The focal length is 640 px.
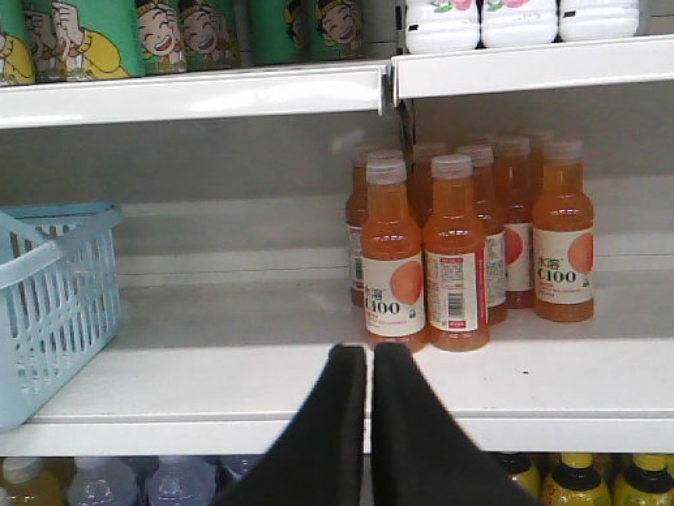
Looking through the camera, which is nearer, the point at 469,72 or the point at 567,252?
the point at 469,72

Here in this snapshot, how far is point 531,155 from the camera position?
715 mm

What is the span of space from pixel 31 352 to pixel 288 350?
0.242 m

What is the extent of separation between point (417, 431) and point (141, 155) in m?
0.859

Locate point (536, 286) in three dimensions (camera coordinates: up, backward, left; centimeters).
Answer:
(-3.7, -70.9, -22.1)

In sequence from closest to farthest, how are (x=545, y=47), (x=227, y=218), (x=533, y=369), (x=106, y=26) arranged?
(x=545, y=47) < (x=106, y=26) < (x=533, y=369) < (x=227, y=218)

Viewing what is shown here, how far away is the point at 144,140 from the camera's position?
876 mm

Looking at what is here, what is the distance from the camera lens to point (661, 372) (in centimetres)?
57.9

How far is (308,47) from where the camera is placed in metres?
0.755

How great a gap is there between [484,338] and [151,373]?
13.36 inches

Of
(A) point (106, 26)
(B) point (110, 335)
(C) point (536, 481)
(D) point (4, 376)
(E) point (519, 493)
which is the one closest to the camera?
(E) point (519, 493)

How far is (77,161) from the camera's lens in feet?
2.951

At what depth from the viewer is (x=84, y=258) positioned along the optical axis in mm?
676

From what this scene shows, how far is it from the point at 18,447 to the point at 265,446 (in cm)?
22.3

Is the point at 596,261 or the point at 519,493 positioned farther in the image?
the point at 596,261

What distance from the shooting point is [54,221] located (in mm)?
764

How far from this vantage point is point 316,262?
34.92 inches

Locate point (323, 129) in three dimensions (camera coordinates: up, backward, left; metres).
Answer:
(0.161, -0.836, 0.017)

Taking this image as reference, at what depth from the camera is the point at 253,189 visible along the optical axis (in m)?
0.875

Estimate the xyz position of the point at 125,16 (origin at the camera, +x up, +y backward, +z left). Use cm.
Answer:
(19.5, -53.5, 17.3)

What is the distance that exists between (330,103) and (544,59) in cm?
15.4

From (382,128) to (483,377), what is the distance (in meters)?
0.365

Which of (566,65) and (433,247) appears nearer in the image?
(566,65)
